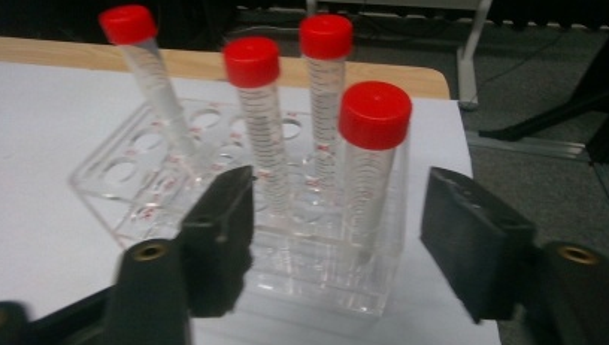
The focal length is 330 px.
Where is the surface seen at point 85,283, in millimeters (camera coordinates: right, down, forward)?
(-131, 66, 194)

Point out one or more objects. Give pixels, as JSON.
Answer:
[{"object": "clear plastic rack", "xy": [139, 179]}]

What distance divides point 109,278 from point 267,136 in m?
0.141

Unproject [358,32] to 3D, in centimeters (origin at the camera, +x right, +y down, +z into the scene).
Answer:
(30.3, -77.9, 179.4)

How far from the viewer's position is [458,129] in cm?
27.5

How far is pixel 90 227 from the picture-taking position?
0.223m

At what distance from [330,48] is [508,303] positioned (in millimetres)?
102

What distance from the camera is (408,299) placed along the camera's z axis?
17.7 cm

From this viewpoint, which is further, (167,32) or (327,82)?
(167,32)

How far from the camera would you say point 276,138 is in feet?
0.474

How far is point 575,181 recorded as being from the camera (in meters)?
1.041

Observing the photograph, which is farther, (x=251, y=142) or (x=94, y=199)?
(x=94, y=199)

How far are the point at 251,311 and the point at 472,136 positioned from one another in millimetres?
1210

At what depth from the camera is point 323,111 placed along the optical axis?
154 mm

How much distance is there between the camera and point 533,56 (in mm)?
1574

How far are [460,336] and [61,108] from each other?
1.279 feet

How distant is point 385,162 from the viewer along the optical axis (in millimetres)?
103
